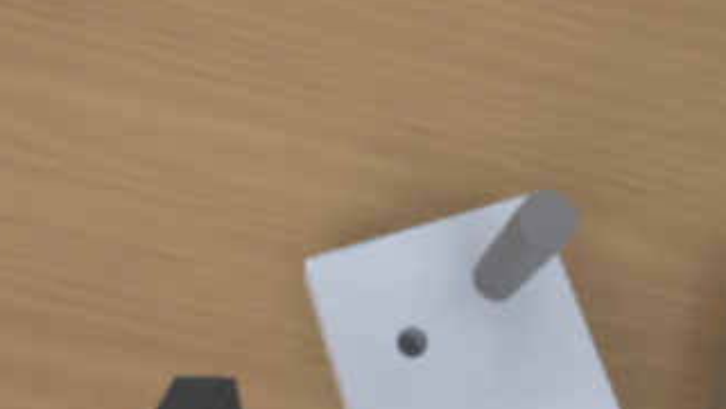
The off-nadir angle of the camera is 19 deg.
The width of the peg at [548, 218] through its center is 1.0 cm.
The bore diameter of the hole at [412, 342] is 0.7 cm.
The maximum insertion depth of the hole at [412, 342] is 1.2 cm.
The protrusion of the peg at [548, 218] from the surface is 4.2 cm.
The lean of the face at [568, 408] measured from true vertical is 90 deg.
